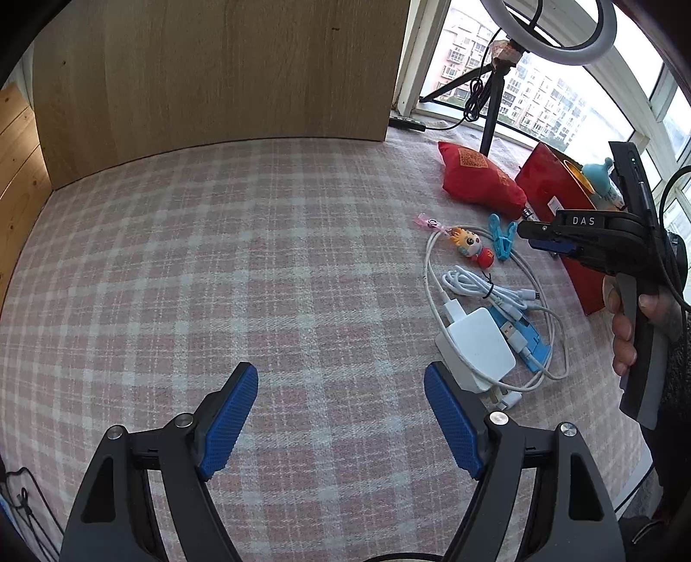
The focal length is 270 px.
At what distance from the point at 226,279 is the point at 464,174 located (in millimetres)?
272

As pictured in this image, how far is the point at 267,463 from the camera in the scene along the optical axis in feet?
0.44

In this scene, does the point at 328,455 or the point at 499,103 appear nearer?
the point at 328,455

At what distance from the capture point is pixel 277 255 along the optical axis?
0.21m

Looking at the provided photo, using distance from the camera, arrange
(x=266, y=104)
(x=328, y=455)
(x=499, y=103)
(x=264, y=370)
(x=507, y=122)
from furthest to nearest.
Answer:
(x=507, y=122) → (x=499, y=103) → (x=266, y=104) → (x=264, y=370) → (x=328, y=455)

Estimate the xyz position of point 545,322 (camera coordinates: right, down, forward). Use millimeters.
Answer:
(214, 31, 217)

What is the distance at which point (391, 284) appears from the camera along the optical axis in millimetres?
209

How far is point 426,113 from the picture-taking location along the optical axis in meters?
0.39

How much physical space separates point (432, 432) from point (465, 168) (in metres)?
0.28

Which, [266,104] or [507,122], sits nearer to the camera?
[266,104]

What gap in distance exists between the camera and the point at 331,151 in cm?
28.8

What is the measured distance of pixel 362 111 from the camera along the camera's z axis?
0.28 meters

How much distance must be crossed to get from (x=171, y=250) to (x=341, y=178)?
0.604 ft

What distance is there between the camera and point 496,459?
5.2cm

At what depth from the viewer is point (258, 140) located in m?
0.29

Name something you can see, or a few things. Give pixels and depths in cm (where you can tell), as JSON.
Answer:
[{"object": "wooden panel", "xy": [216, 74]}, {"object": "white charger", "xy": [480, 346], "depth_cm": 16.8}]

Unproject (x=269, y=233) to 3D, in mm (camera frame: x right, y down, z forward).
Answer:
(-62, -51, 216)

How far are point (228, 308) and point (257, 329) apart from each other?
1.09 inches
